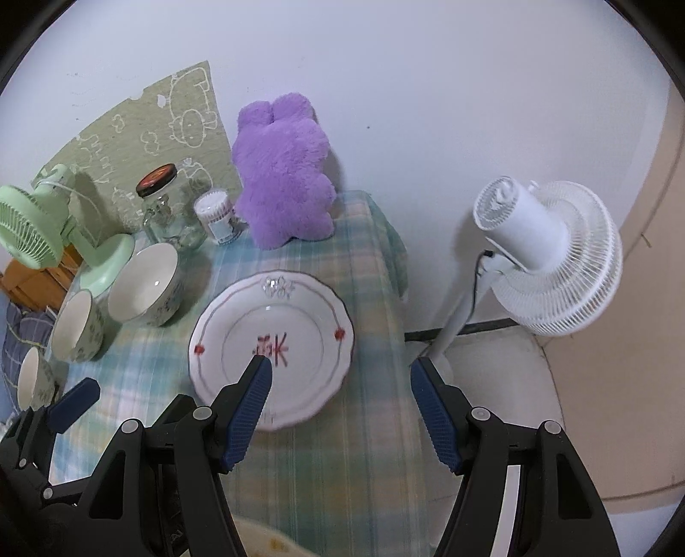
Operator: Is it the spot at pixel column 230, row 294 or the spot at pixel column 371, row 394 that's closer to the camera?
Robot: The spot at pixel column 371, row 394.
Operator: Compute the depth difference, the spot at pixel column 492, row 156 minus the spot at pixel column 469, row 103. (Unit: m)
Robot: 0.078 meters.
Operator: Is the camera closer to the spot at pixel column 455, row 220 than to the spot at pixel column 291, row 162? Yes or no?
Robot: No.
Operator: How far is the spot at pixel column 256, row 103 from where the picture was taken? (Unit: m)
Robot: 0.296 meters.
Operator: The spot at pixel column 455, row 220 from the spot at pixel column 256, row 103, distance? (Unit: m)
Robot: 0.449 meters.
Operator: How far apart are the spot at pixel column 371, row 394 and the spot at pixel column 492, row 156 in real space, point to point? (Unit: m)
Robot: 0.462 meters.
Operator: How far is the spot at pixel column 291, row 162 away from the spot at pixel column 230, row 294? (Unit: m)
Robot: 0.177 meters.
